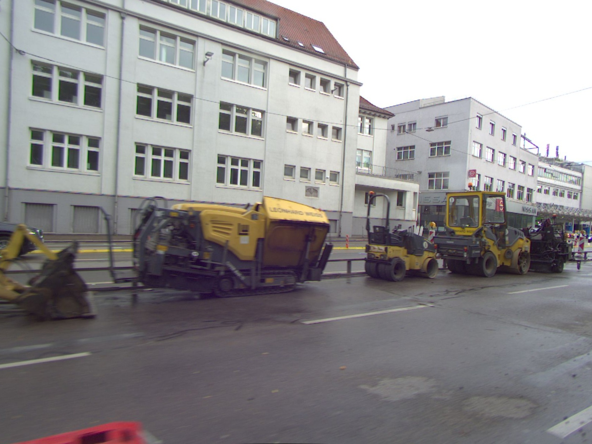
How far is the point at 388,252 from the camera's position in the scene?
10.2 m

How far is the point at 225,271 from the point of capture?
740cm

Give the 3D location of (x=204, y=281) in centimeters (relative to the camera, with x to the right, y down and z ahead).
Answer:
(-179, 111, 704)

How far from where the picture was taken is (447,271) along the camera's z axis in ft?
40.2

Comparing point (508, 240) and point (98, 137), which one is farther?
point (98, 137)

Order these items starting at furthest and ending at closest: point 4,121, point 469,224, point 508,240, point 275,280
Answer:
point 4,121
point 508,240
point 469,224
point 275,280

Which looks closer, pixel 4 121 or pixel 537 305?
pixel 537 305

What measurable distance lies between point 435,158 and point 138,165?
3847 centimetres

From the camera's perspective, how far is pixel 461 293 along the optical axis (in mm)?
8206

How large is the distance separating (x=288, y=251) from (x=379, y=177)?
1155 inches

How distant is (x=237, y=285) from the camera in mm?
7544

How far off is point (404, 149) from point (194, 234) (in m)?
49.8

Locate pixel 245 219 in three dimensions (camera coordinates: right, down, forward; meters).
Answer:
(-1.03, -0.04, 7.44)

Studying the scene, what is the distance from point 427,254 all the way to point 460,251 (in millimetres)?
1009

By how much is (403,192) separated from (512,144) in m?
29.8

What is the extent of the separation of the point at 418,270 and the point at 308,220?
4.76m

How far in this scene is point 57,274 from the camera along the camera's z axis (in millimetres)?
5304

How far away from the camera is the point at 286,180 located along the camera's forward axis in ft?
97.9

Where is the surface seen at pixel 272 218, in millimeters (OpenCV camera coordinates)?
(-500, -65, 7660)

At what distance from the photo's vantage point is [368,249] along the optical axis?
35.0ft

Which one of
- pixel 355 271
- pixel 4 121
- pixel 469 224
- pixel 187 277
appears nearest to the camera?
pixel 187 277

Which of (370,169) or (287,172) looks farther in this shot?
(370,169)

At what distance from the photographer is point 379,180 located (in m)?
36.0
